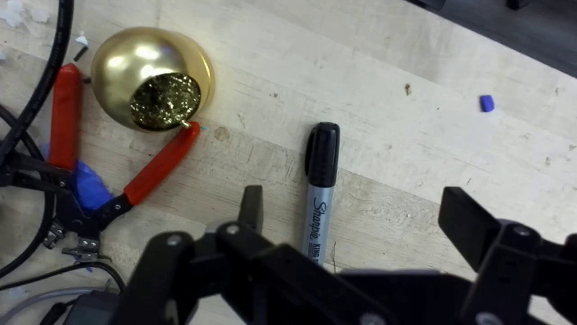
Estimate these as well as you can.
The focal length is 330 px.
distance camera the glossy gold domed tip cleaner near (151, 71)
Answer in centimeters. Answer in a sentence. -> Along the camera's viewing axis, the glossy gold domed tip cleaner near (151, 71) is 18.6 cm out.
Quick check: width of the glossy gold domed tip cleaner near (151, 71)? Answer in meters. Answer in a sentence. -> The real width of the glossy gold domed tip cleaner near (151, 71) is roughly 0.076 m.
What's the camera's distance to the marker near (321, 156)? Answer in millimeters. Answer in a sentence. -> From the viewpoint of this photo, the marker near (321, 156) is 257 mm away.
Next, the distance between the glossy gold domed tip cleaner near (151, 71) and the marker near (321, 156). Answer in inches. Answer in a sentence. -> The Euclidean distance from the glossy gold domed tip cleaner near (151, 71) to the marker near (321, 156) measures 5.2 in.
